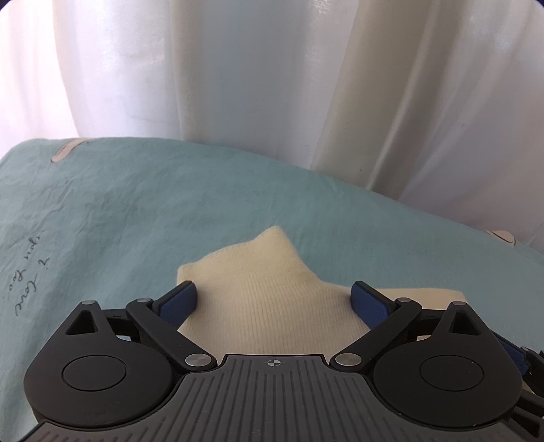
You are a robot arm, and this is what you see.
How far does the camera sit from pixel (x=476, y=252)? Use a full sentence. The estimated depth of pixel (x=476, y=252) from the camera is 20 cm.
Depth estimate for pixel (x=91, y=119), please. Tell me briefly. The camera is separated from pixel (x=91, y=119) by 28 cm.
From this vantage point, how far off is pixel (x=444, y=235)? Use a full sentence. Relative to the camera, pixel (x=444, y=235) sits at a depth of 21 cm.
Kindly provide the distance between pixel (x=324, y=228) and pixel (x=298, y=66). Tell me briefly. The distance separating pixel (x=324, y=228) and pixel (x=298, y=66) is roughly 15 cm.
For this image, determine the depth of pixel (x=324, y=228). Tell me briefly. The z-distance from the camera to pixel (x=324, y=228) is 21 cm.
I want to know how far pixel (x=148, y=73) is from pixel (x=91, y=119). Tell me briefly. Going straight from pixel (x=148, y=73) to pixel (x=91, y=119) covers 13 cm.
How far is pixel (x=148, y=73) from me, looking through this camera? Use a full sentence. As far as I can tell, pixel (x=148, y=73) is 23 cm from the camera.
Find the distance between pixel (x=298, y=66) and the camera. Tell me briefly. Pixel (x=298, y=66) lies at roughly 20 cm from the camera.
